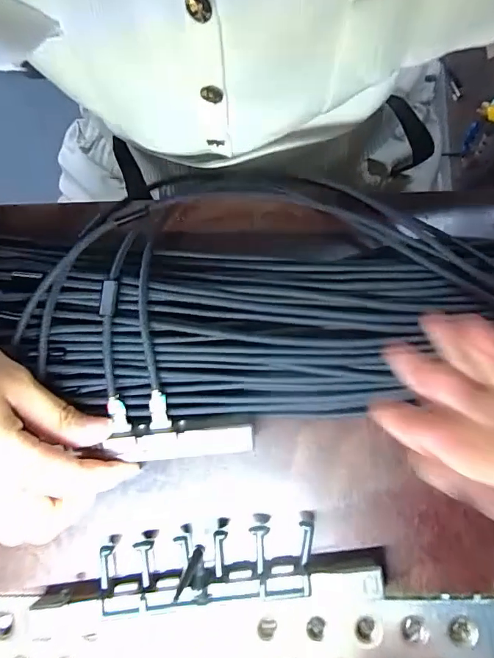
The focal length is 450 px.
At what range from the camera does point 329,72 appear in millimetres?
228

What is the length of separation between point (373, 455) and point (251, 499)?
0.072 m

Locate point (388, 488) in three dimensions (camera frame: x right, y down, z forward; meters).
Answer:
(0.078, 0.088, 0.247)

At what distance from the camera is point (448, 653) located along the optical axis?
0.766 feet

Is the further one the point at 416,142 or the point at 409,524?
the point at 416,142

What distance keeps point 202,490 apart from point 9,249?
183 mm

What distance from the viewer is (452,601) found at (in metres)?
0.238

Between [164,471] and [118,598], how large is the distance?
0.065m

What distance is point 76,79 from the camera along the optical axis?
212mm

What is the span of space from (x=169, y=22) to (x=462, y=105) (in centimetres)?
70.2

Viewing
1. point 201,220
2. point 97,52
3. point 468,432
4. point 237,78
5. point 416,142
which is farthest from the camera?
point 416,142

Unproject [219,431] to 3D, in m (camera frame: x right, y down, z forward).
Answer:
(-0.015, 0.054, 0.238)

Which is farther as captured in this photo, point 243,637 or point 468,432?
point 243,637

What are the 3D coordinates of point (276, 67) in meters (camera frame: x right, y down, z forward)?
(0.015, -0.128, 0.220)

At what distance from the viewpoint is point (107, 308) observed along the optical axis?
239 millimetres

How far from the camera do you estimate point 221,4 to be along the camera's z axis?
0.606ft

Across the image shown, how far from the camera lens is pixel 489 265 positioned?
0.245 metres

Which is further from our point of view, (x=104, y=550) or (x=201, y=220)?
(x=201, y=220)

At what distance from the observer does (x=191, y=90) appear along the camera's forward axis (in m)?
0.226

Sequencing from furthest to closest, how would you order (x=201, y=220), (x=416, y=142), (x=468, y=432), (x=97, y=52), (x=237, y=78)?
(x=416, y=142) > (x=201, y=220) > (x=237, y=78) > (x=97, y=52) > (x=468, y=432)

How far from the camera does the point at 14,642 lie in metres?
0.244

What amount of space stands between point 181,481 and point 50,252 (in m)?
0.155

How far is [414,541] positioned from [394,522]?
0.014 m
